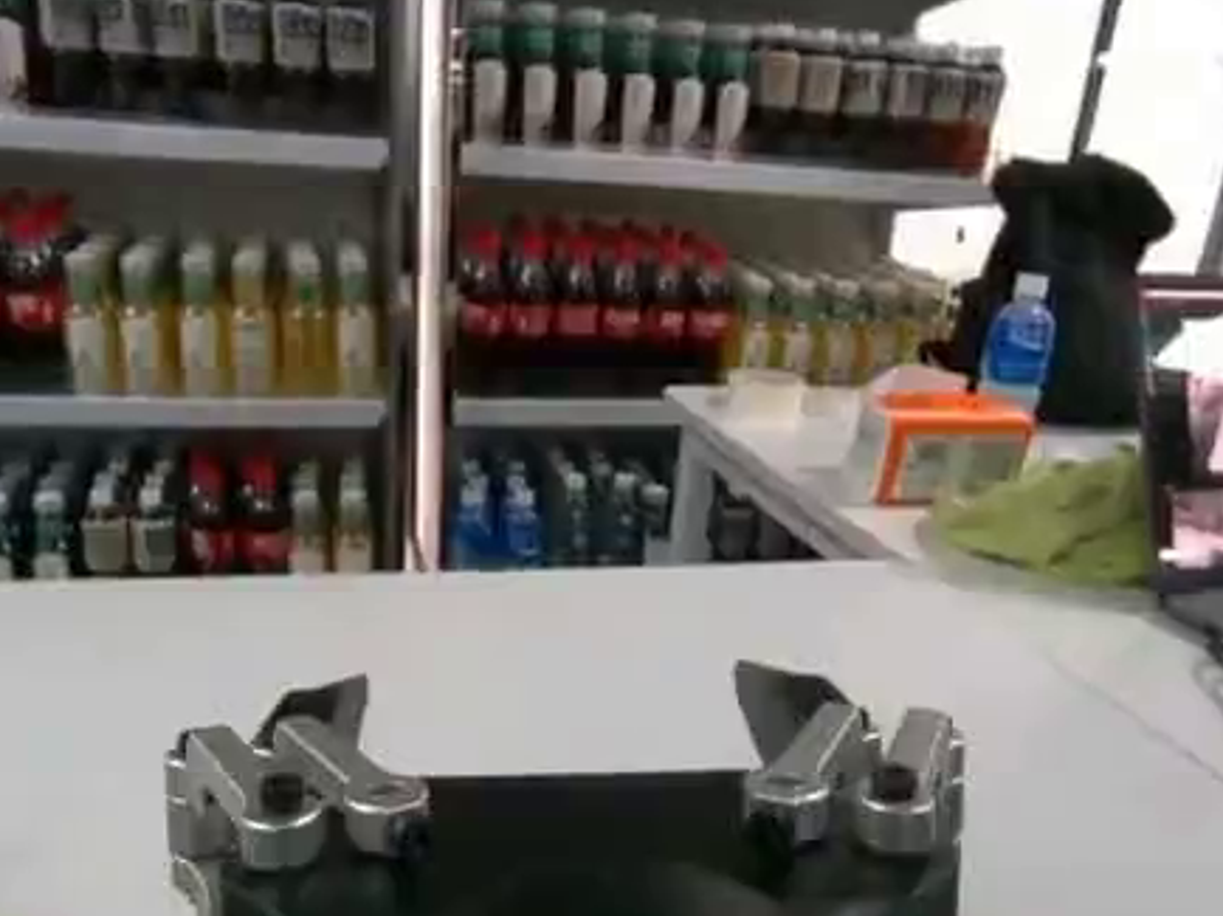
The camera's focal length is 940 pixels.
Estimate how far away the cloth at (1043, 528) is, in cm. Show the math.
Actual span ≈ 9.3 cm
Endpoints: (1032, 466), (1052, 574)
Span in pixels = √((1052 − 1032)² + (574 − 466)²) = 110 px
Depth = focal length × actual span / span in pixels = 940 × 9.3 / 110 = 79.5 cm
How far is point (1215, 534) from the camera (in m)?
0.70
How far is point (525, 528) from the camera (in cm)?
145.5
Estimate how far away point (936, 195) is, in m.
1.47
